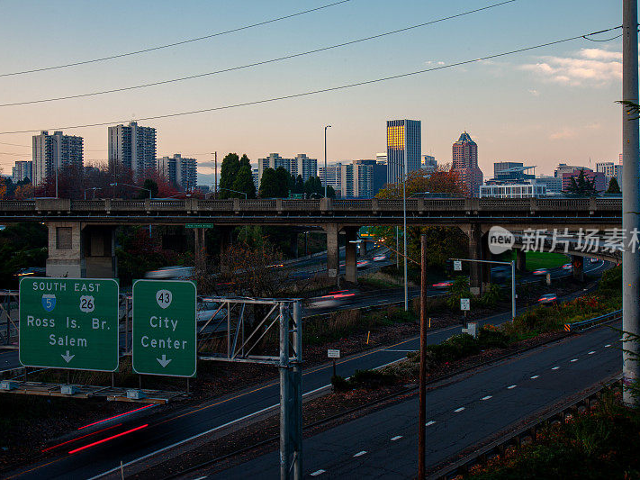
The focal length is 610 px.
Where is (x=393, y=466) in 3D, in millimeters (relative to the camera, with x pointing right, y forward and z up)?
(2542, 21017, -7810)

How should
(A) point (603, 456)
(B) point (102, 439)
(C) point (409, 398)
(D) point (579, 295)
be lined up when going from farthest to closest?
(D) point (579, 295) → (C) point (409, 398) → (B) point (102, 439) → (A) point (603, 456)

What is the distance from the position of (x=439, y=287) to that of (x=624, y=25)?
6343cm

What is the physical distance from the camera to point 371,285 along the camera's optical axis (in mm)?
74490

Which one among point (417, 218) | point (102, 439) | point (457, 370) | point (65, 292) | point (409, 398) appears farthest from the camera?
point (417, 218)

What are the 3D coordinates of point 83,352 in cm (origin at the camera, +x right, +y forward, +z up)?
(-715, 1856, -340)

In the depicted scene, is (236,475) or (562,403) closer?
(236,475)

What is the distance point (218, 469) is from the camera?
2139 cm

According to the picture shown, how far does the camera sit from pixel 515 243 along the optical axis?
7589 centimetres

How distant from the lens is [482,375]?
112 ft

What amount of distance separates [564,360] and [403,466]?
65.3 ft

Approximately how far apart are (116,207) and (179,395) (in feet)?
206

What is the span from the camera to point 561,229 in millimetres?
60143

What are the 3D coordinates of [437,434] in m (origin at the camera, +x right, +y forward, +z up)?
(4.72, 24.41, -7.78)

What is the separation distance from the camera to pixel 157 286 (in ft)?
57.3

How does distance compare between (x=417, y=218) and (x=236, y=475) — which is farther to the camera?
(x=417, y=218)

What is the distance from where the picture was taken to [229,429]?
86.4ft

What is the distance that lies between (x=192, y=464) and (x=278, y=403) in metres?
8.62

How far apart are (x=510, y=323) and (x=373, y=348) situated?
14.2 metres

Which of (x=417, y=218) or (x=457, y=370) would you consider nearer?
(x=457, y=370)

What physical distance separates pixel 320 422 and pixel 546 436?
32.9 feet

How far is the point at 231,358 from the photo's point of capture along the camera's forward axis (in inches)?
674

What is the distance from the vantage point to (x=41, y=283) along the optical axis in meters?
19.2
